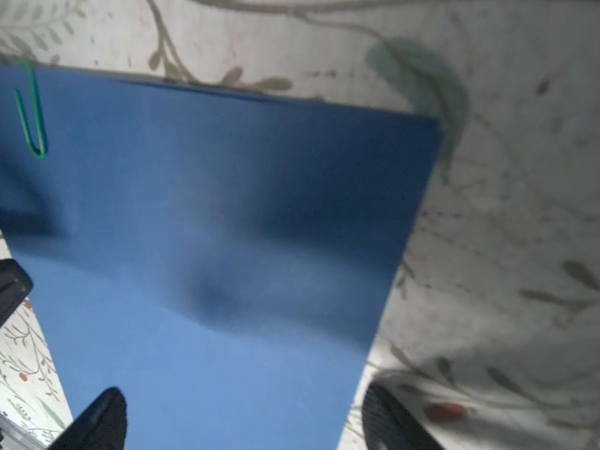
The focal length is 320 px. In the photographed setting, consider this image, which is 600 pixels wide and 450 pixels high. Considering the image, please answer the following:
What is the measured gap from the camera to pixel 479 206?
0.224 ft

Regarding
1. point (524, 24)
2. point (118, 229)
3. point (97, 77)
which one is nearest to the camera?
point (524, 24)

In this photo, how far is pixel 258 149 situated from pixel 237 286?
0.134 feet

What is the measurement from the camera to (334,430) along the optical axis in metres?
0.111

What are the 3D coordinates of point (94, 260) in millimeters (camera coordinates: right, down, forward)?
(-78, 13, 109)

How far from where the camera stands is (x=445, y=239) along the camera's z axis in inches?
2.87

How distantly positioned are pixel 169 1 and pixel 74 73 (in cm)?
3.6

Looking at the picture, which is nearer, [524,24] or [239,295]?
[524,24]

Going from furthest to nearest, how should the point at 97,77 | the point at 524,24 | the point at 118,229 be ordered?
the point at 118,229, the point at 97,77, the point at 524,24

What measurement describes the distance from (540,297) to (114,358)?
154mm

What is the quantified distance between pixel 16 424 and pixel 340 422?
1.021 feet

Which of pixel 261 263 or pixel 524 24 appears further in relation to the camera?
pixel 261 263

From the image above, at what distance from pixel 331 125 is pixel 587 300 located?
59 millimetres

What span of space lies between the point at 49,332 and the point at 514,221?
19.4 cm

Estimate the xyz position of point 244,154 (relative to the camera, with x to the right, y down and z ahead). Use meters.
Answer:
(-0.014, -0.016, 0.076)

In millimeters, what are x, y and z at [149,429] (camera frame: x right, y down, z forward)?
(-79, 100, 155)

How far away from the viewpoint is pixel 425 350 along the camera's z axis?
8.6 cm

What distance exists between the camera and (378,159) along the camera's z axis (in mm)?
69

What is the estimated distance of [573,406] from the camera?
0.082 meters

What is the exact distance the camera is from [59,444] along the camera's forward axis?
0.063 metres

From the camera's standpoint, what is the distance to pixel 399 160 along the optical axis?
0.224 feet

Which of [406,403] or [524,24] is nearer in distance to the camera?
[524,24]

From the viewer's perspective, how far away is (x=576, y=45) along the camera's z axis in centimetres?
5.5
